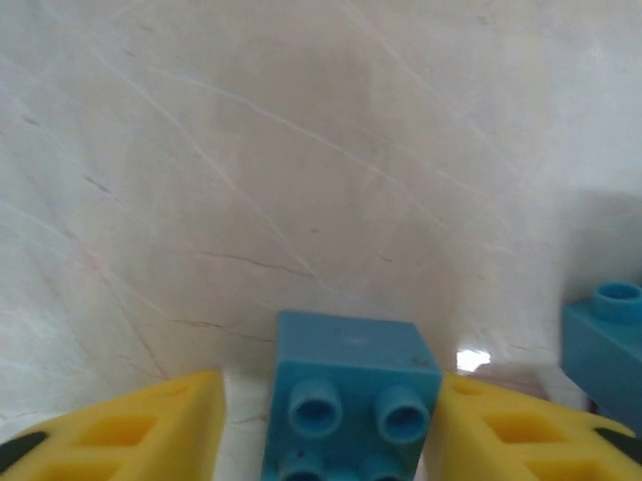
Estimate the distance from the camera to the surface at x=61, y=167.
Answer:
It's about 7.6 cm away.
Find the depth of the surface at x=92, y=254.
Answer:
Somewhere near 8.1 cm.
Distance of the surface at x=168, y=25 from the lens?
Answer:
I'd estimate 7.0 cm.
